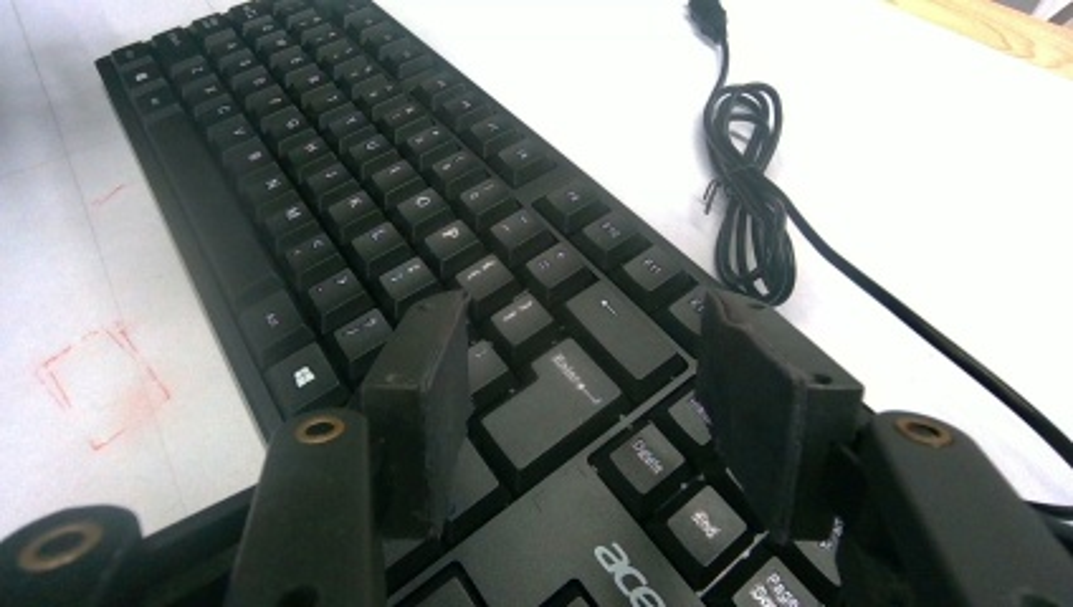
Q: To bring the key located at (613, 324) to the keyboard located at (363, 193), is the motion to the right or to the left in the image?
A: left
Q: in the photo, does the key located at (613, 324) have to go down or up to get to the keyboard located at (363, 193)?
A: up
